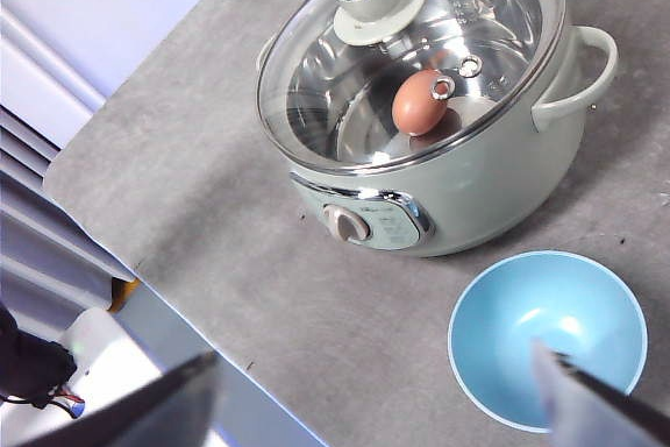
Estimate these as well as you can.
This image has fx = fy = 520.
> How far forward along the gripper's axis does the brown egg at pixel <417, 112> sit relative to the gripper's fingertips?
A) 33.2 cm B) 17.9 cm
A
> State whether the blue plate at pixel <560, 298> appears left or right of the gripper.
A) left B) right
B
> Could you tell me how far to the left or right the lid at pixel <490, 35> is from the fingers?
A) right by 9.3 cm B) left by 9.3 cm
A
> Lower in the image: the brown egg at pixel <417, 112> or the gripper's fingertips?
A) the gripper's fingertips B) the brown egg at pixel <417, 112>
A
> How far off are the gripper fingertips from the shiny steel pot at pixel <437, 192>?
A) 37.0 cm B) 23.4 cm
B
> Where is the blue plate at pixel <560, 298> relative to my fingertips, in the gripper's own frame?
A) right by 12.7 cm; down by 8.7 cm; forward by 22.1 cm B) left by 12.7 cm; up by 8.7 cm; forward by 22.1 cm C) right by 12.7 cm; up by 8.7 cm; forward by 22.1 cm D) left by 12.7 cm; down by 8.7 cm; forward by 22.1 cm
A
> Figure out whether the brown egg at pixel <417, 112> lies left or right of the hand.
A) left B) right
B
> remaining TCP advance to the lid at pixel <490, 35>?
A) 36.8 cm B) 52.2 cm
A
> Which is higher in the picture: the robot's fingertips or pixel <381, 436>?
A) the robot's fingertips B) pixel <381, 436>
A
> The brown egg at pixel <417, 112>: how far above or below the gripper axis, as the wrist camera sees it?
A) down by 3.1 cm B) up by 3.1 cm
B
